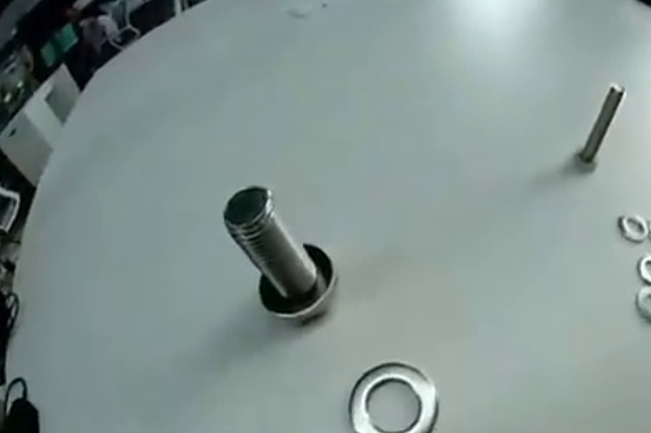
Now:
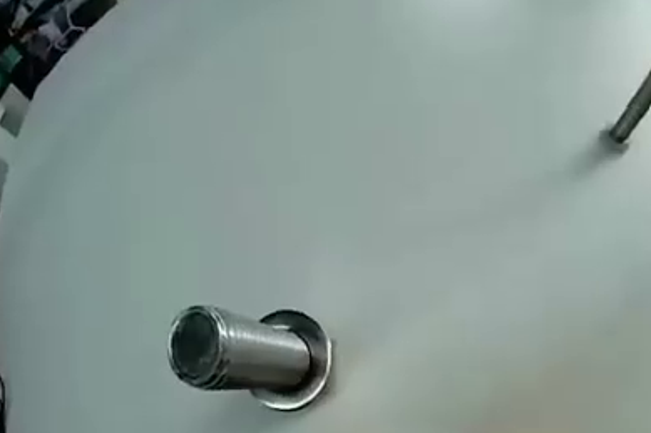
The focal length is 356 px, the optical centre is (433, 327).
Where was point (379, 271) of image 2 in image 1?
[381, 233]
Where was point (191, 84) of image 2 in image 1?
[251, 89]
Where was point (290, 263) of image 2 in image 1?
[312, 222]
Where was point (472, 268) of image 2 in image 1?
[454, 238]
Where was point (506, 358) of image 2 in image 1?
[473, 306]
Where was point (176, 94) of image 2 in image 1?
[237, 94]
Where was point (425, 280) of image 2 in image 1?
[416, 243]
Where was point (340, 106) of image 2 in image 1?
[370, 120]
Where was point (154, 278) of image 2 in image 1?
[196, 224]
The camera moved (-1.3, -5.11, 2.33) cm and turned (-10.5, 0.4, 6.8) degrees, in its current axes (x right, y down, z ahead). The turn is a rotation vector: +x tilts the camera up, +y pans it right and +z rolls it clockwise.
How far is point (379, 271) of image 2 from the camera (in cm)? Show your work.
Same point in image 1: (381, 233)
Lens distortion: small
Without the rotation = (381, 233) rotated by (10.5, -0.4, -6.8) degrees = (359, 166)
Shift in y = 166 - 271 = -105 px
Pixels from centre = 166 - 327 = -161 px
Depth = (focal length × move down - pixels from centre × move ahead) / shift = (356 × (-5.11) - (-161) × 2.33) / (-105) = (-1819.16 - (-375.13)) / (-105) = -1444.03 / (-105) = 13.8 cm
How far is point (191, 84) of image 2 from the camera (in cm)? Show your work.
Same point in image 1: (251, 89)
Lens distortion: too large to triangulate
Estimated depth ≈ 15.9 cm
